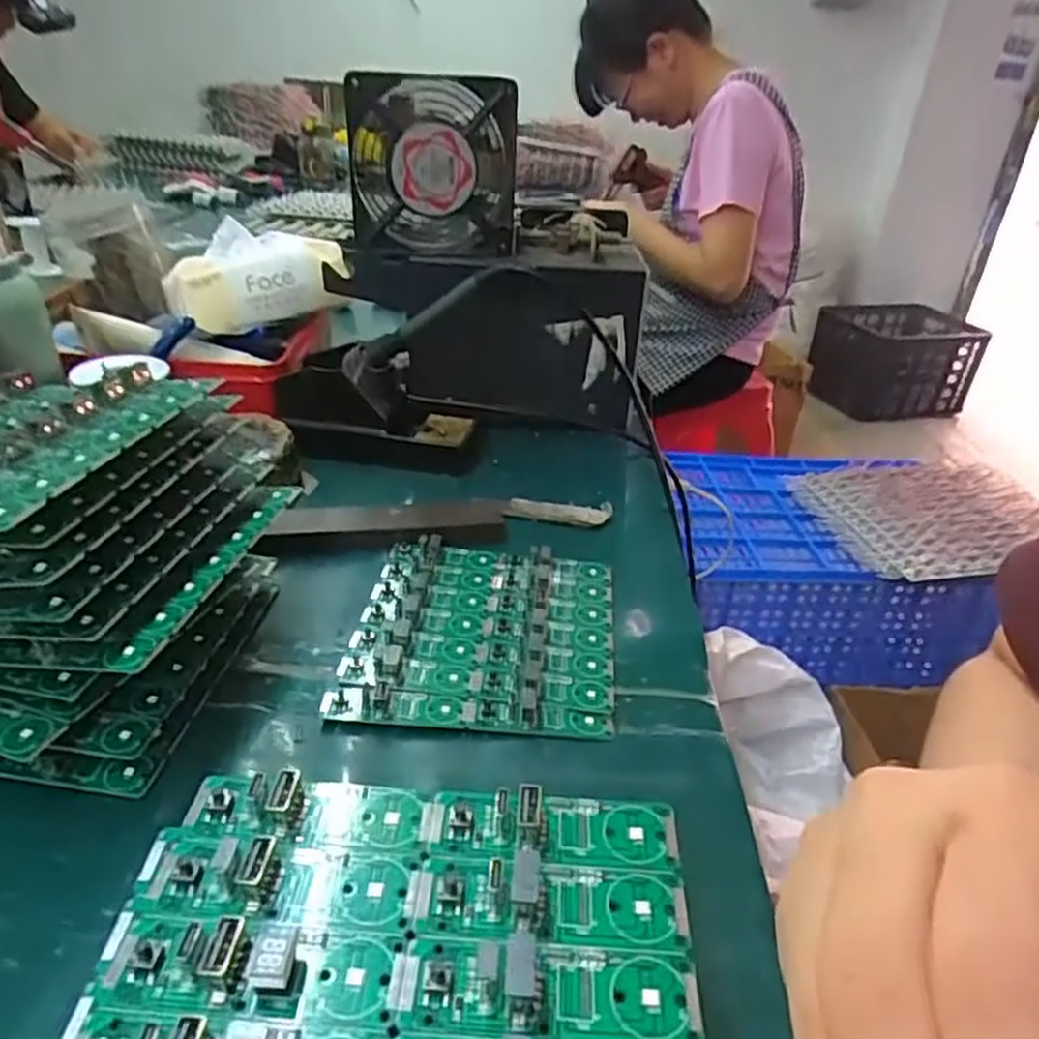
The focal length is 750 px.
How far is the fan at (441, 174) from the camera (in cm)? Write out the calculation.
Opposite edges: (430, 75), (430, 255)
Real span ≈ 12.9 cm
Apparent span = 255 − 75 = 180 px
Depth = focal length × real span / apparent span = 750 × 12.9 / 180 = 53.8 cm
